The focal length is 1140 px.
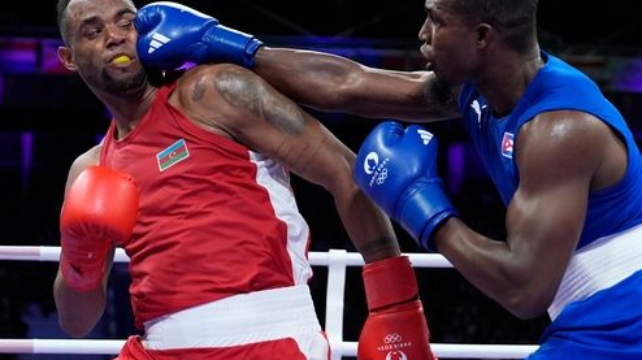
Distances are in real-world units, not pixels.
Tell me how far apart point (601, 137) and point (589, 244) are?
26 cm

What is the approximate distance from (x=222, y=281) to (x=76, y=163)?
705mm

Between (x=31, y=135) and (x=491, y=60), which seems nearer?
(x=491, y=60)

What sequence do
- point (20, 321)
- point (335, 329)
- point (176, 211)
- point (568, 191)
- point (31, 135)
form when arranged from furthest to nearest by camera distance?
point (31, 135), point (20, 321), point (335, 329), point (176, 211), point (568, 191)

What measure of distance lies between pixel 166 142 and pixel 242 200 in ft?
0.80

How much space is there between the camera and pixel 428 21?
2.55 metres

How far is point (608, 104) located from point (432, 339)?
31.0ft

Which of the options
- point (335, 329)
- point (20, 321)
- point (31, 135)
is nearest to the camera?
point (335, 329)

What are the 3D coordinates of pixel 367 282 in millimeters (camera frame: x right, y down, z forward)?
(109, 242, 2681)

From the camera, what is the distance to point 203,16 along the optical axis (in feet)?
9.51

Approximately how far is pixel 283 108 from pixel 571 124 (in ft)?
2.35

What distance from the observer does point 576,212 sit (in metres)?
2.27

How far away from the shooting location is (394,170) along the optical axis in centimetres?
243

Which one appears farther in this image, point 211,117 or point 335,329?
point 335,329

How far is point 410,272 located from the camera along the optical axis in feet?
8.78

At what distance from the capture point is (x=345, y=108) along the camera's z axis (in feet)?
9.37

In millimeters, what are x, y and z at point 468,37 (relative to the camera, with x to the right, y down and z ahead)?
(321, -312, 2474)

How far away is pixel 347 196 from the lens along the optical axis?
2684 mm

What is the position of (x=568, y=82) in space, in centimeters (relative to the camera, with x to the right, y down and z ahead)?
(53, -21, 242)

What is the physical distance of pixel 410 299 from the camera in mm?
2664

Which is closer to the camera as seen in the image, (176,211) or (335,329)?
(176,211)

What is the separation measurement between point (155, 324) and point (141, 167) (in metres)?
0.38

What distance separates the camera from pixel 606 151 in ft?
7.63
